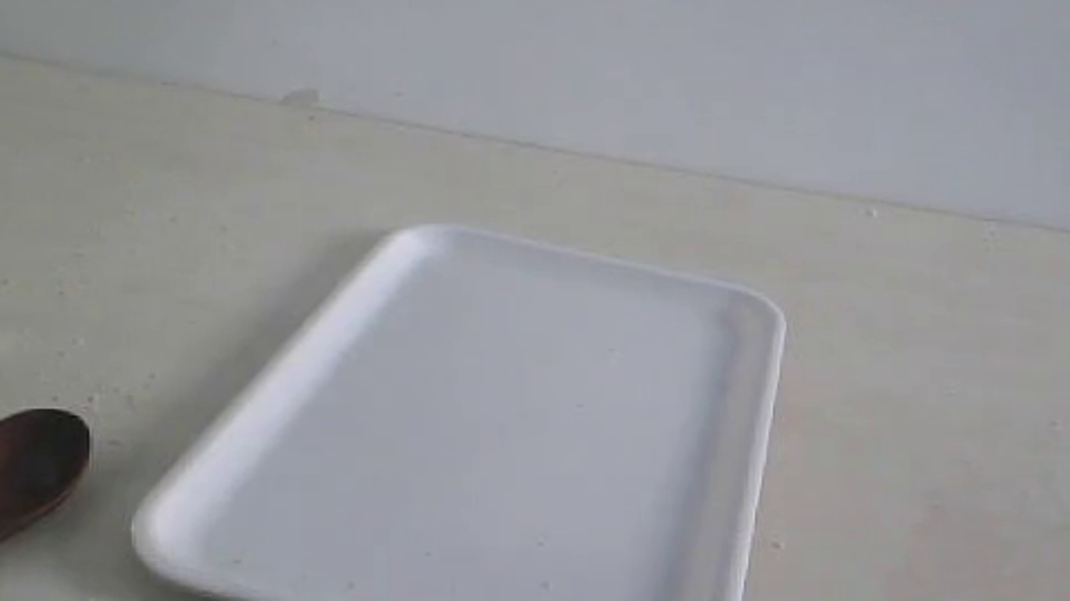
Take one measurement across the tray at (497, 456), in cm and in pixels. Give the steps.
Actual span ≈ 19.7 cm
Opposite edges: (240, 396), (756, 504)
Apparent span = sqrt((756 - 240)^2 + (504 - 396)^2) = 527 px
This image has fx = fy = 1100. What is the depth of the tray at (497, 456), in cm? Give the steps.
Depth = focal length * actual span / apparent span = 1100 * 19.7 / 527 = 41.1 cm
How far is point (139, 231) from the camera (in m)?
0.51
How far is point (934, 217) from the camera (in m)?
0.67
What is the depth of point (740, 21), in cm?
60.8
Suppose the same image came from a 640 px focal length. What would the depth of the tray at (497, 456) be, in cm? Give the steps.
Depth = focal length * actual span / apparent span = 640 * 19.7 / 527 = 23.9 cm
